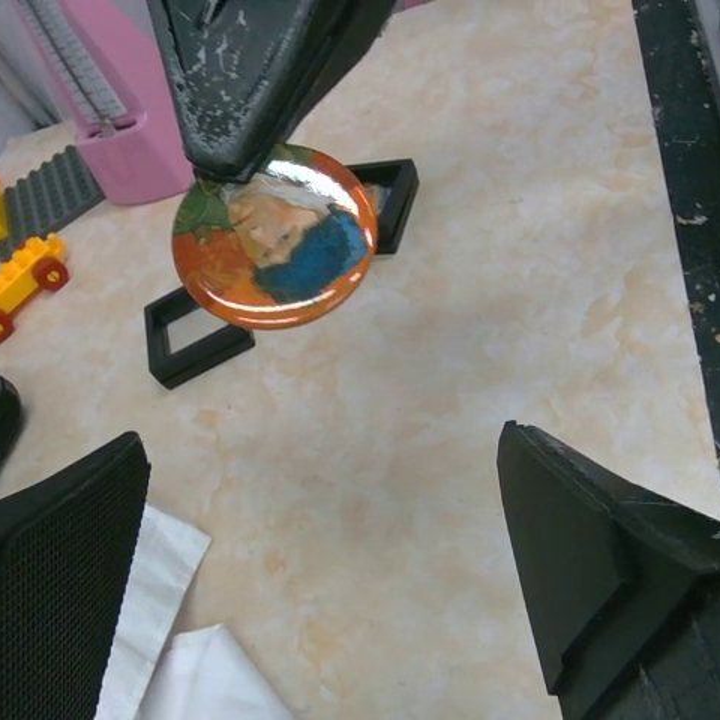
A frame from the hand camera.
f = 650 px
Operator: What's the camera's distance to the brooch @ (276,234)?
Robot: 5.3 inches
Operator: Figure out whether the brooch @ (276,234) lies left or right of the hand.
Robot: left
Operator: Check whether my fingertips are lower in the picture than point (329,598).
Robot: no
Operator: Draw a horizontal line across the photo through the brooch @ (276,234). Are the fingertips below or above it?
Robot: below
